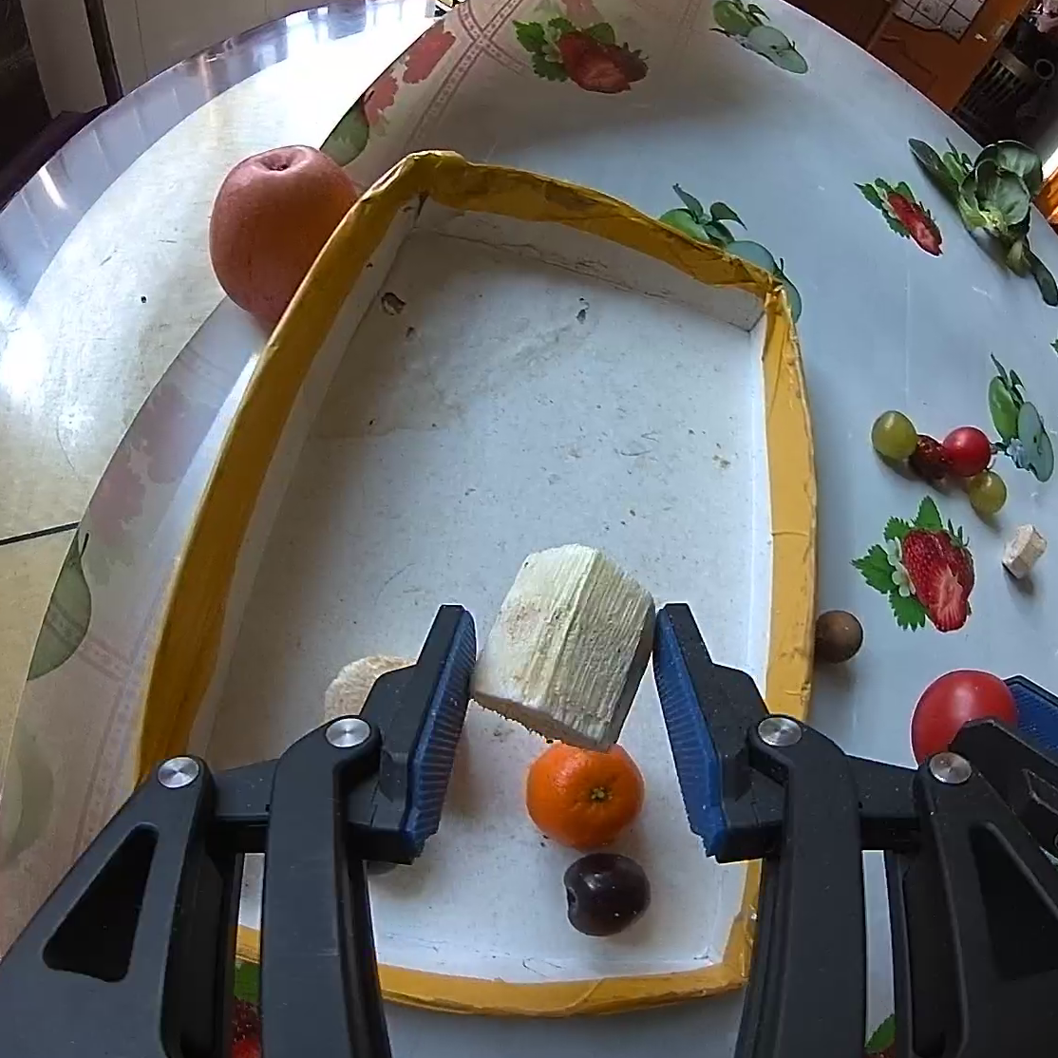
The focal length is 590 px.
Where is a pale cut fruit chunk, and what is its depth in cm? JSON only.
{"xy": [572, 637], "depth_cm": 10.4}
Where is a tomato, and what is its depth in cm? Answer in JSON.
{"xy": [957, 698], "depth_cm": 11.2}
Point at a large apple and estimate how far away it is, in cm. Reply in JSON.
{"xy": [276, 209], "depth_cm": 18.6}
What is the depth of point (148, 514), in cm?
17.3
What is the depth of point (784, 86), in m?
0.35
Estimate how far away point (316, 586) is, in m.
0.18
